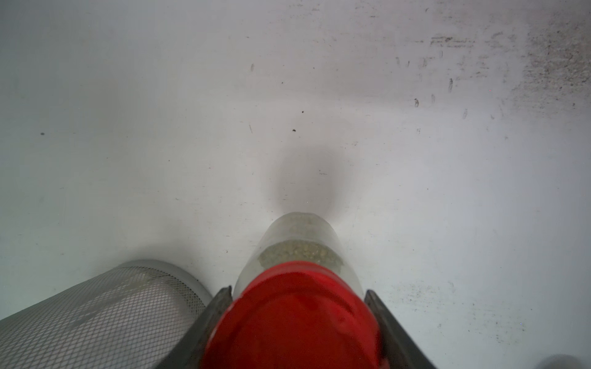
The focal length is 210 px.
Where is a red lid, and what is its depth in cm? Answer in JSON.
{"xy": [253, 339], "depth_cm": 6.3}
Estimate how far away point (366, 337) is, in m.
0.07
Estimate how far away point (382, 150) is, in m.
0.24
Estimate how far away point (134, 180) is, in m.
0.25
